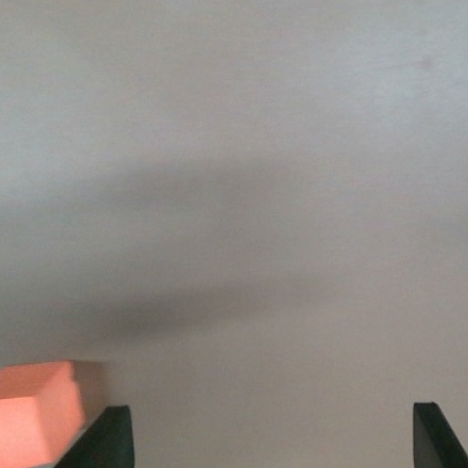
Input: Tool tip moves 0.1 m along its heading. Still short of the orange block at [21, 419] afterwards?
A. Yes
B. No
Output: A. Yes
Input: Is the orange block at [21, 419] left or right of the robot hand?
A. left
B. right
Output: A. left
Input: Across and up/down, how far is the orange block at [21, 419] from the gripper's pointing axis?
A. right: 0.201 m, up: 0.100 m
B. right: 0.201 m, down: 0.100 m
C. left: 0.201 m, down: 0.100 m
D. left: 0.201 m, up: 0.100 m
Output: C. left: 0.201 m, down: 0.100 m
